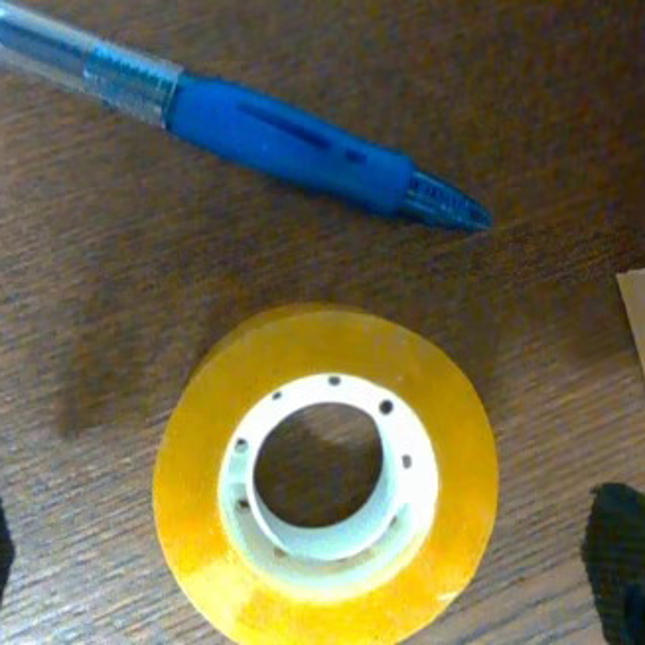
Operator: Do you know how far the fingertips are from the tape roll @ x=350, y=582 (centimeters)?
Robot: 1.7
